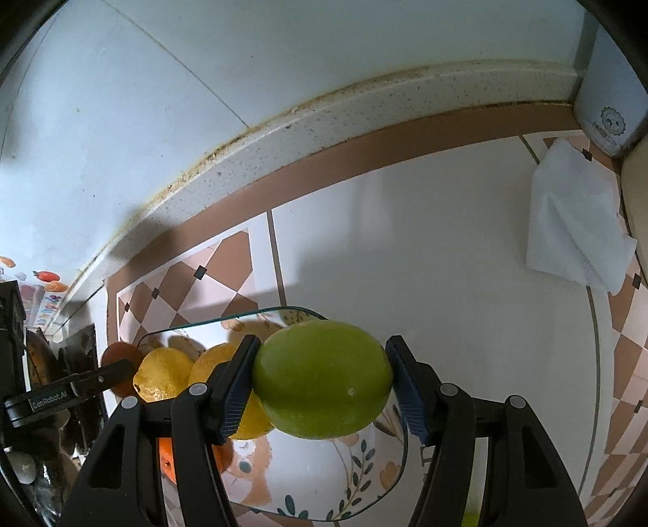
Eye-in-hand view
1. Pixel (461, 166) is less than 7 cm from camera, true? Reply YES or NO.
NO
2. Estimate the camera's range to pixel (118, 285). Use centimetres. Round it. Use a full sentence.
Seen from the camera, pixel (118, 285) lies at a depth of 28 cm.
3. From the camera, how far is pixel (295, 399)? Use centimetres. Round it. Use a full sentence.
The range from the camera to pixel (295, 399) is 8 cm.
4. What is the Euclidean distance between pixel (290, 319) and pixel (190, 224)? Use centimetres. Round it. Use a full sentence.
Pixel (290, 319) and pixel (190, 224) are 17 cm apart.
